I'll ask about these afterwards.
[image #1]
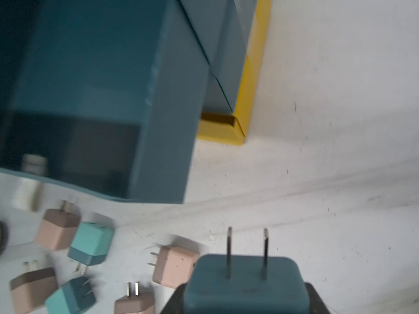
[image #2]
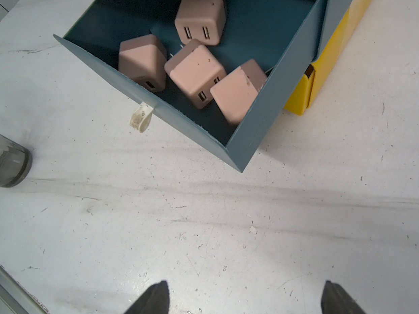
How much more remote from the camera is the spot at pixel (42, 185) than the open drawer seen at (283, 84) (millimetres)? 189 millimetres
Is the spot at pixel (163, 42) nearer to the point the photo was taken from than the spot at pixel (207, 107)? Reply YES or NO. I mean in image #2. NO
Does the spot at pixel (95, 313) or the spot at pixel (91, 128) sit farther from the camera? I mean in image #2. the spot at pixel (91, 128)
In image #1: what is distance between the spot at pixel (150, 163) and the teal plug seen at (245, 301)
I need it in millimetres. 83 millimetres
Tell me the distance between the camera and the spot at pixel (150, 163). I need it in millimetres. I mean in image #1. 127 millimetres
